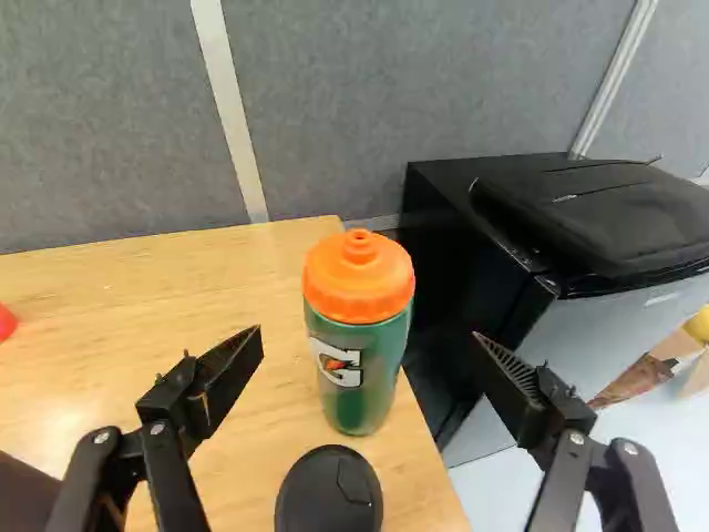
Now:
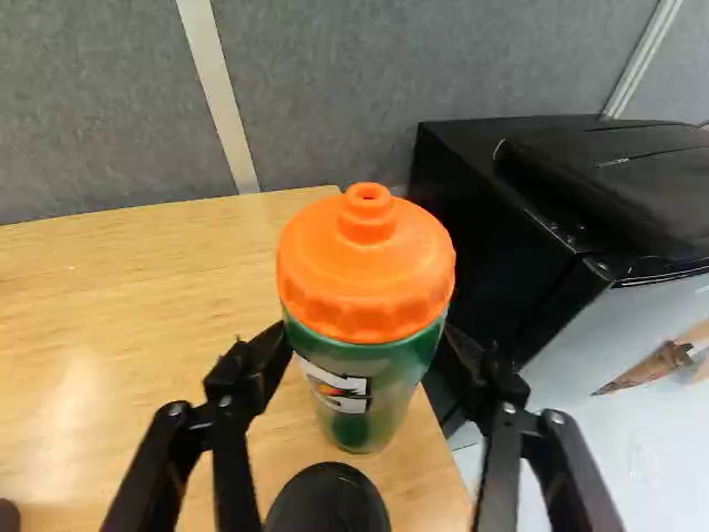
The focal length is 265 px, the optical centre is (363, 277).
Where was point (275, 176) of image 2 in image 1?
[283, 208]
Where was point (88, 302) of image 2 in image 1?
[122, 316]
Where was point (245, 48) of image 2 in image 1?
[262, 106]
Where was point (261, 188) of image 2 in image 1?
[271, 218]
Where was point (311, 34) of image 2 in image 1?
[317, 96]
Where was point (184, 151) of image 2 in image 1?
[206, 187]
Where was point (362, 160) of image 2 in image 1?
[359, 193]
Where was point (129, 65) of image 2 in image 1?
[165, 119]
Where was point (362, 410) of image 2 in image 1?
[358, 383]
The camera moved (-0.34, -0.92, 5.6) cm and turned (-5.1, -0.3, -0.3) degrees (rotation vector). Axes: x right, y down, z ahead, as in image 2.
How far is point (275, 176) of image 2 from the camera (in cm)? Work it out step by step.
In image 1: (283, 208)
Lens distortion: small
With the camera's turn undone = (283, 208) rotated by (5.1, 0.3, 0.3) degrees = (283, 182)
Disparity in x = 283 − 275 = 8 px, too small to triangulate
Depth by eye ≈ 48.7 cm
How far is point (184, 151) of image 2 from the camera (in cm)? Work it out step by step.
In image 1: (206, 187)
Lens distortion: small
With the camera's turn undone = (206, 187) rotated by (5.1, 0.3, 0.3) degrees = (203, 159)
Disparity in x = 203 − 184 = 19 px
Pixels from centre = 203 − 363 = -160 px
Depth = (focal length × move right − pixels from centre × move ahead) / disparity = (265 × (-0.34) − (-160) × 5.6) / 19 = (-90.1 − (-896)) / 19 = 805.9 / 19 = 42.4 cm
